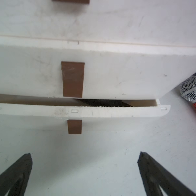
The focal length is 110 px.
How far are the gripper fingertips from the scuffed white bottom drawer @ [32, 112]?
A: 5.2cm
B: 8.5cm
Answer: B: 8.5cm
